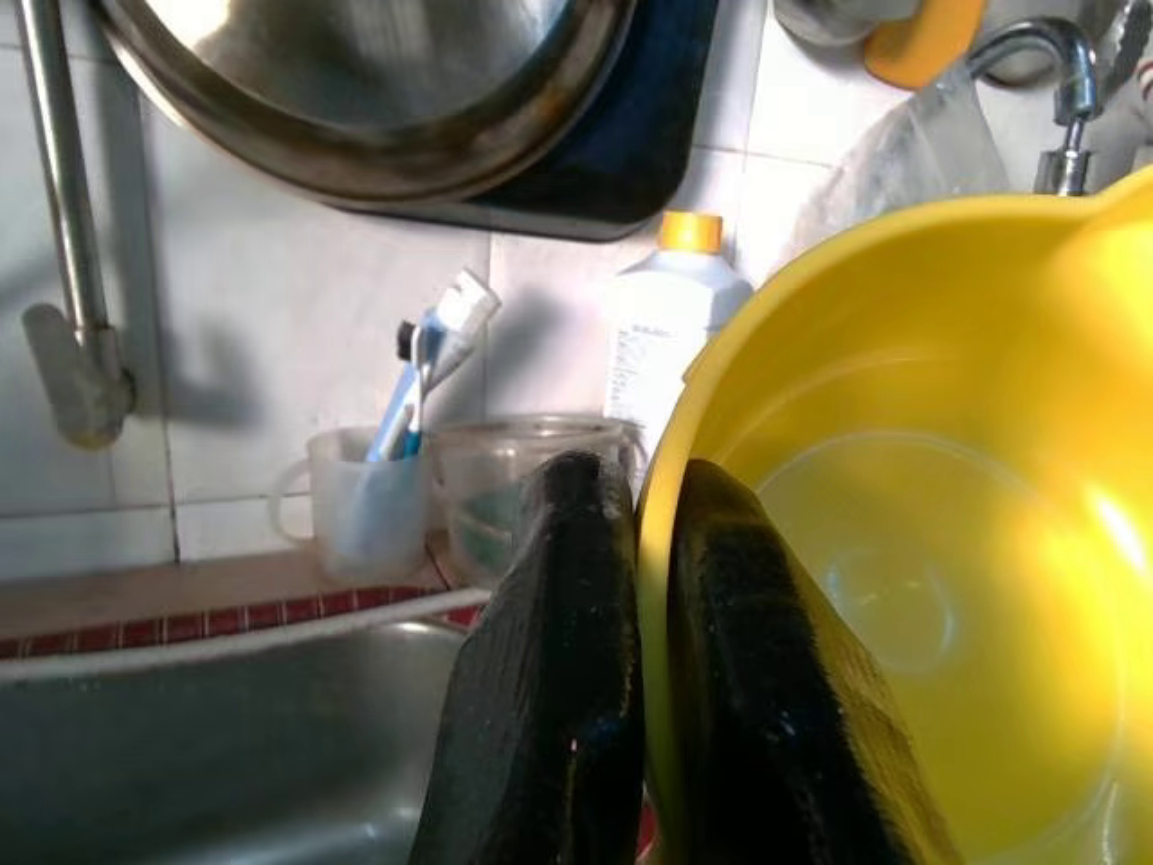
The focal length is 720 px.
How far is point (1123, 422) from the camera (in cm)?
12.7
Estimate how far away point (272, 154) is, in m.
0.365
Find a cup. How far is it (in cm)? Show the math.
Pixel: (370, 505)
Endpoints: (303, 460), (423, 552)
Size in pixels = √((423 − 303)² + (552 − 460)²) = 151 px
Actual size ≈ 8.9 cm
Depth = focal length × actual size ÷ size in pixels = 720 × 8.9 ÷ 151 = 42.4 cm
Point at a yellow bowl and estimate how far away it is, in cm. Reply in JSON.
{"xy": [930, 395], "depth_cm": 13.5}
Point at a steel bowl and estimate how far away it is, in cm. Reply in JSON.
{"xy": [370, 103], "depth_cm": 34.9}
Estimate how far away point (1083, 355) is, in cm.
12.3
